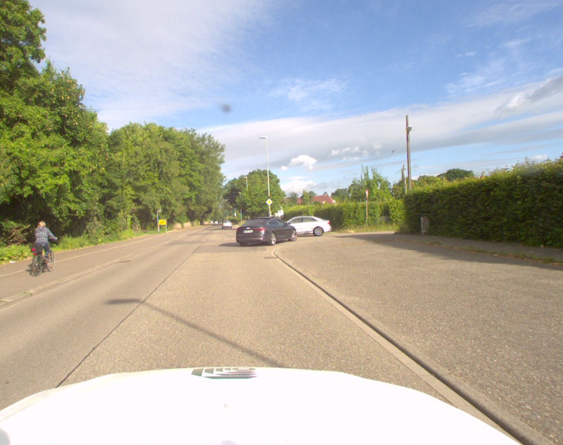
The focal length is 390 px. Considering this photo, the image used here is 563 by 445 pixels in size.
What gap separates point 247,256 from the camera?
617 inches

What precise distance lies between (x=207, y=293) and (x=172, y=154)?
5121 centimetres

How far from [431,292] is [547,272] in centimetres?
293

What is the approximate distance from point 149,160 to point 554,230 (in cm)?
4890

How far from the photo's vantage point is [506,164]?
597 inches

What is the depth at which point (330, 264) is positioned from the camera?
39.1 feet

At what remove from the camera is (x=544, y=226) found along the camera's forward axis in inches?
486

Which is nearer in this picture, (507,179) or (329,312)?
(329,312)

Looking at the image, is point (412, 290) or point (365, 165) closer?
point (412, 290)

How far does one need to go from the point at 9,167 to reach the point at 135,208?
1310 inches

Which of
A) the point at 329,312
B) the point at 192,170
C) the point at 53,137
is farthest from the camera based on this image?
the point at 192,170

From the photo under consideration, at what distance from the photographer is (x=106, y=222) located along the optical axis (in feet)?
100

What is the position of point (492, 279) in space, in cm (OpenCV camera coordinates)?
(393, 107, 831)

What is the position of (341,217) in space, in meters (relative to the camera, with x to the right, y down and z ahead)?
(4.26, -0.36, 30.87)

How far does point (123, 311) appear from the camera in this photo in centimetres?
647

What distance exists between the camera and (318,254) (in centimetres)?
1480

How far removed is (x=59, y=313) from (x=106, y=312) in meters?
1.05

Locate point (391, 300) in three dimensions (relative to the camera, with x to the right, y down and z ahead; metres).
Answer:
(1.79, 1.31, 7.07)

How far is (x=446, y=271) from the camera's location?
941cm

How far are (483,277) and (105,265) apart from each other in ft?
39.7

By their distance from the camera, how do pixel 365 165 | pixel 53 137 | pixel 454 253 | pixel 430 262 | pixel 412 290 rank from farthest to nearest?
pixel 365 165 → pixel 53 137 → pixel 454 253 → pixel 430 262 → pixel 412 290

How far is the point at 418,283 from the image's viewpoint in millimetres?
8373

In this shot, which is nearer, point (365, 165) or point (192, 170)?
point (365, 165)
